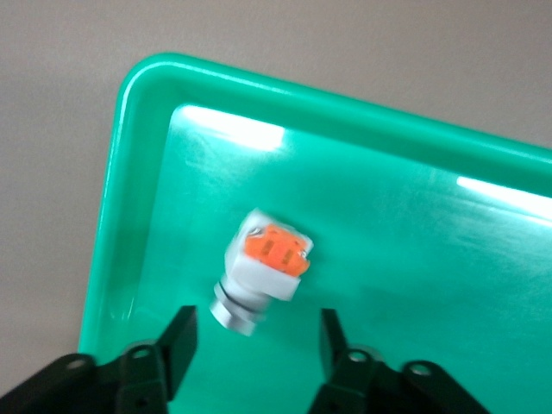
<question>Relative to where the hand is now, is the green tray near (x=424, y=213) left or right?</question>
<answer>Right.</answer>
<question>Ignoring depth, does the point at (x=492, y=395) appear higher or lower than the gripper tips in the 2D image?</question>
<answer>Lower.</answer>
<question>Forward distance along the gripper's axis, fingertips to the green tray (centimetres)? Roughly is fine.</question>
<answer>About 4 cm.</answer>
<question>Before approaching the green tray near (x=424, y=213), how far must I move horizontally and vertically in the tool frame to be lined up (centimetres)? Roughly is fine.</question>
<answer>Right 10 cm, up 6 cm.</answer>
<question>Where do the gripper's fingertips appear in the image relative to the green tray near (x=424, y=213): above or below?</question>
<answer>Below.</answer>
